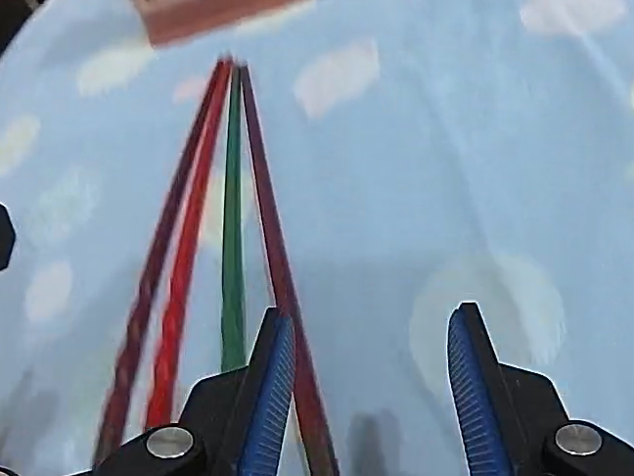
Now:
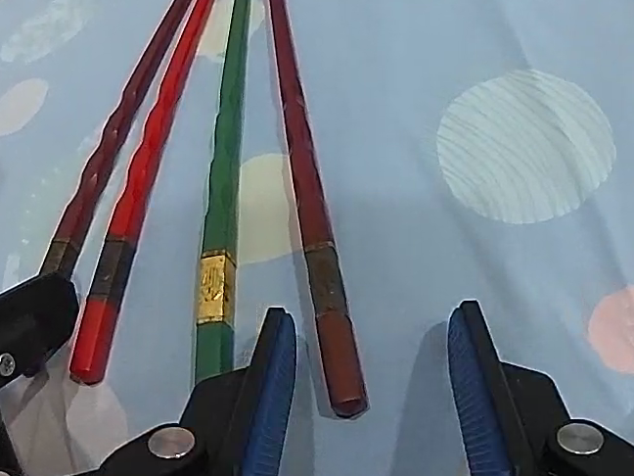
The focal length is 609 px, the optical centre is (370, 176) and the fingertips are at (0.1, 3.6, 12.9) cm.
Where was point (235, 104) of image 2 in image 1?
[236, 297]
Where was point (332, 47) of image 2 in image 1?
[316, 236]
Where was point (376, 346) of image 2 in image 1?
out of view
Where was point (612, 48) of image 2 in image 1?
[567, 217]
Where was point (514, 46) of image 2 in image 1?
[480, 232]
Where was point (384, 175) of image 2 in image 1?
[371, 377]
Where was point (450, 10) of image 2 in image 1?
[419, 187]
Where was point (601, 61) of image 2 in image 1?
[556, 234]
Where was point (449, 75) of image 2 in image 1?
[423, 267]
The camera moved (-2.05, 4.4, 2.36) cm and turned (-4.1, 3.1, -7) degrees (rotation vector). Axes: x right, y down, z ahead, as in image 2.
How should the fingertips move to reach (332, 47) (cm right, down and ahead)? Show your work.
Match in image 1: (316, 236)
Lens distortion: small
Corrected for the turn = (316, 236) rotated by (4.1, -3.1, 7) degrees = (279, 184)
Parallax in y = 184 − 47 = 137 px
Pixels from centre = 184 − 176 = 8 px
Depth = (focal length × move down − pixels from centre × move ahead) / parallax = (609 × 4.4 − 8 × 2.36) / 137 = (2679.6 − 18.88) / 137 = 2660.72 / 137 = 19.4 cm
Right of the camera = (x − centre x) × depth / focal length = (332 − 370) × 19.4 / 609 = -1.2 cm
Down from the camera = (y − centre y) × depth / focal length = (47 − 176) × 19.4 / 609 = -4.1 cm
Offset = (right, down, depth) − fingertips = (-1.2, -4.1, 19.4) − (0.1, 3.6, 12.9) = (-1.3, -7.7, 6.5) cm
Between the fingers? no
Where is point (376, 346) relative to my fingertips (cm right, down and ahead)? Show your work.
Match in image 1: out of view, so can't triangulate
Depth by eye ≈ 12.6 cm
Right of the camera = (x − centre x) × depth / focal length = (376 − 370) × 12.6 / 609 = 0.1 cm
Down from the camera = (y − centre y) × depth / focal length = (346 − 176) × 12.6 / 609 = 3.5 cm
Offset = (right, down, depth) − fingertips = (0.1, 3.5, 12.6) − (0.1, 3.6, 12.9) = (0.0, -0.1, -0.3) cm
Between the fingers? yes
